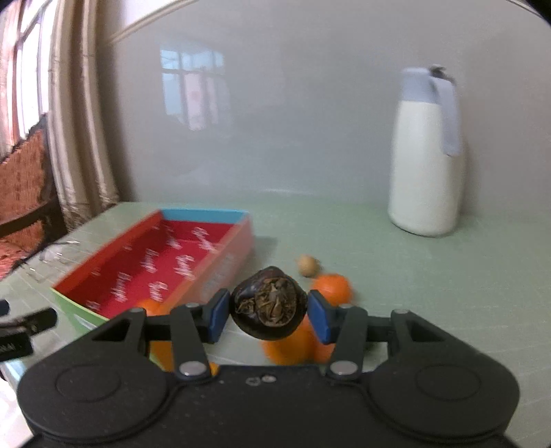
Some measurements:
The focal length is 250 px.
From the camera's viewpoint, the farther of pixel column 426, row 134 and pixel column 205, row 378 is pixel column 426, row 134.
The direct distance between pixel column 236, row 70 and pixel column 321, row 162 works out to 28 centimeters.
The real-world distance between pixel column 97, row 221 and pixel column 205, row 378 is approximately 69 centimeters.
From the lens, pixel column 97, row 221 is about 57 centimeters away.
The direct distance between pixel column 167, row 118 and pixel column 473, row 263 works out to 72 centimeters.
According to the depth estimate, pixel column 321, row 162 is 51 centimeters from the camera.
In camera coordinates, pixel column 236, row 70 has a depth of 48 centimeters.
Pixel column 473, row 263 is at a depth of 29 centimeters.
